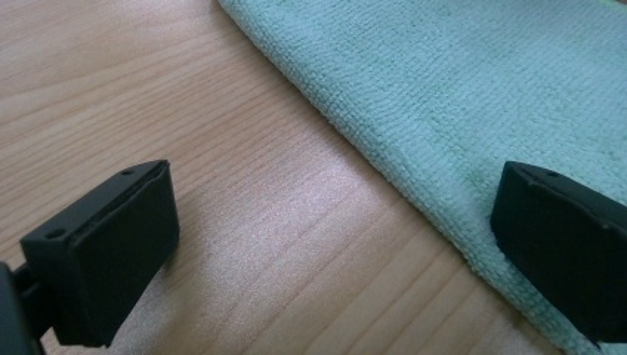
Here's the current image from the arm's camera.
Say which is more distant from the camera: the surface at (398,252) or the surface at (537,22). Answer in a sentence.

The surface at (537,22), it's more distant.

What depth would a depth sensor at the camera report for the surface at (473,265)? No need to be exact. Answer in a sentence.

I'd say 9cm.

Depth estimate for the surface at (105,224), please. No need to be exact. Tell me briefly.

6cm, roughly.

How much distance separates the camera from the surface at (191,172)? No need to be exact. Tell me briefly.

10cm from the camera.

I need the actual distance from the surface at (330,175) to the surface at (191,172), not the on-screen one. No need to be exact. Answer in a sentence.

They're about 4cm apart.

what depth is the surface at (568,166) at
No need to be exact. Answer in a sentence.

I'd say 9cm.

